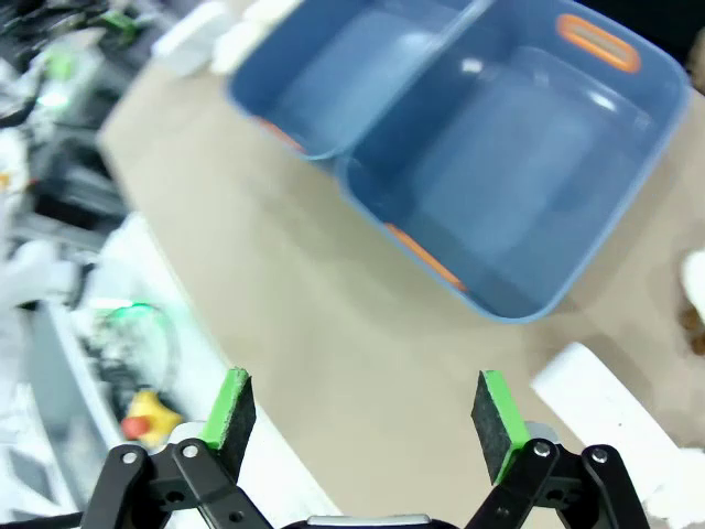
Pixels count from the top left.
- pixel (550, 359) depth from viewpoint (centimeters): 30.9
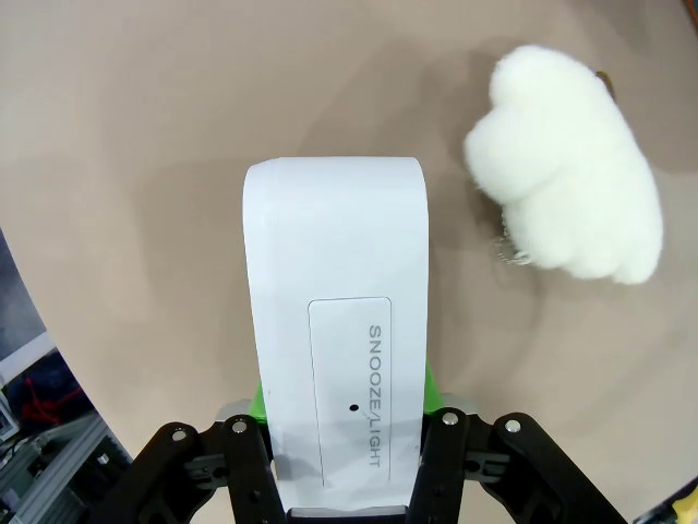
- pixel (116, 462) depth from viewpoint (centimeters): 102.5
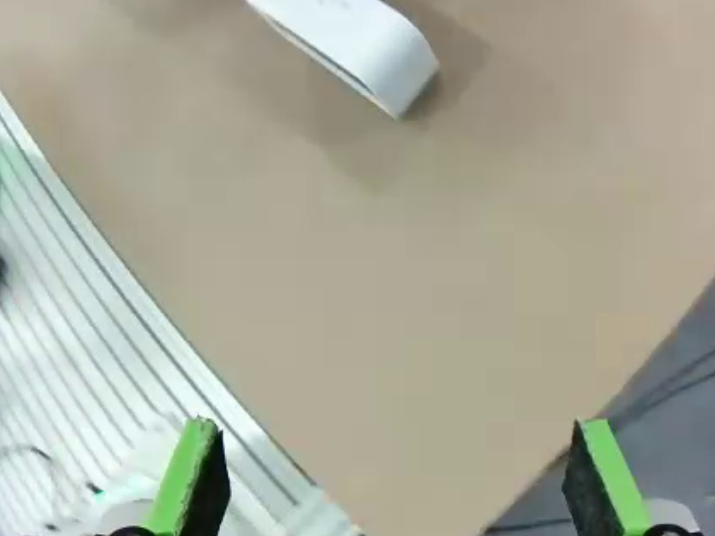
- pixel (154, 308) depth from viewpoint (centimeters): 66.6
